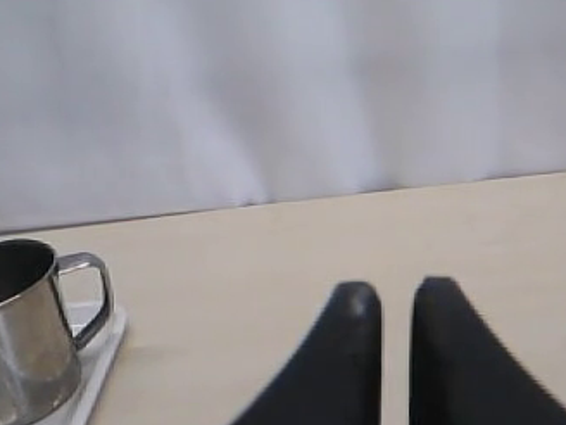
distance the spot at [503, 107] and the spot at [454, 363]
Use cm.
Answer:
62
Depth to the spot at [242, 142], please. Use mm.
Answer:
701
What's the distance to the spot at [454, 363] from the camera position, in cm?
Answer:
9
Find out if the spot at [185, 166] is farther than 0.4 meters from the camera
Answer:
yes
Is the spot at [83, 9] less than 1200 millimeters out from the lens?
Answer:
yes
